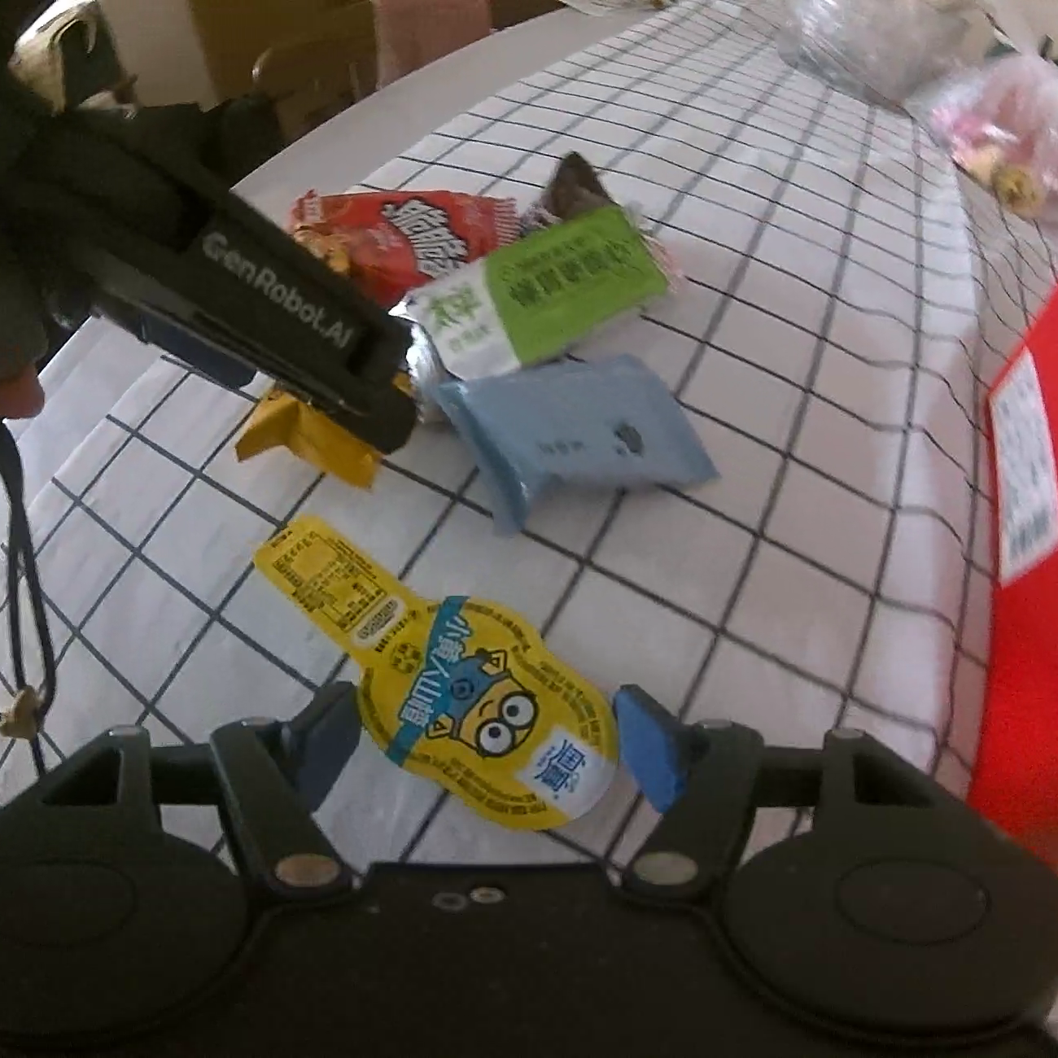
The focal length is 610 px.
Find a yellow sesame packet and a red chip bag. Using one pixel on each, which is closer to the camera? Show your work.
Yellow sesame packet: at (463, 696), depth ~ 13.4 cm
Red chip bag: at (404, 240), depth ~ 22.8 cm
Compare the depths: 13.4 < 22.8
Closer: yellow sesame packet
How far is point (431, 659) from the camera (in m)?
0.138
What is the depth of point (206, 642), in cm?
18.1
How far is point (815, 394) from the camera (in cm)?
21.6
